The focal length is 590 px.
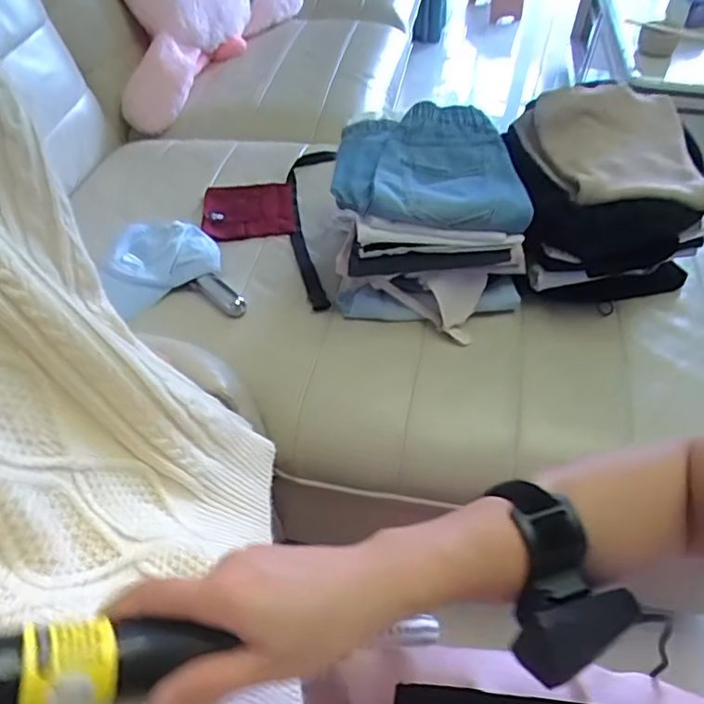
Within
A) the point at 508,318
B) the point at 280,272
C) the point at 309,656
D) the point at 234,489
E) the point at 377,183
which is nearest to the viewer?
the point at 309,656

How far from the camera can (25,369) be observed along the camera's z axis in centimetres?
38.1

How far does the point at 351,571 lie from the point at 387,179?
658 millimetres

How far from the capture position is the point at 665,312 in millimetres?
956

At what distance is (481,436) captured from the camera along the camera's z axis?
2.783ft

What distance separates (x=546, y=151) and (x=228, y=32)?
1.081 metres

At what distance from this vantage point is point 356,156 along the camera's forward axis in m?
0.900

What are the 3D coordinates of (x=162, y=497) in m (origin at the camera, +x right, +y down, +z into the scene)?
(-0.150, 0.116, 0.473)

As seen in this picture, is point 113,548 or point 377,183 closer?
point 113,548

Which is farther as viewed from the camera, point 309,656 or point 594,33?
point 594,33

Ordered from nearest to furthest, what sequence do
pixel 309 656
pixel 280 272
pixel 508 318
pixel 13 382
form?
pixel 309 656 < pixel 13 382 < pixel 508 318 < pixel 280 272

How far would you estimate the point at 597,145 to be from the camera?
91.2cm

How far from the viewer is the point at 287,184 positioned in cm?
120.8

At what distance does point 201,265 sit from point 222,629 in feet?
2.665

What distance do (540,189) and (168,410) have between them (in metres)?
0.643

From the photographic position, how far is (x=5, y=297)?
357 mm

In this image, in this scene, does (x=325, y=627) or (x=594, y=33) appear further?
(x=594, y=33)

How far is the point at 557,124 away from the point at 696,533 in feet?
2.354

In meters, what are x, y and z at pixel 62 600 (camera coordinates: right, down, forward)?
(-0.170, 0.146, 0.350)

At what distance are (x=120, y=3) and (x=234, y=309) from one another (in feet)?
3.203

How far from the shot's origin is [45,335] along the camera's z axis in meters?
0.384

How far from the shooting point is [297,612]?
0.912 feet

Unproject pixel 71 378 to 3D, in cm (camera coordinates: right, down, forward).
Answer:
(-19.3, 1.8, 40.8)
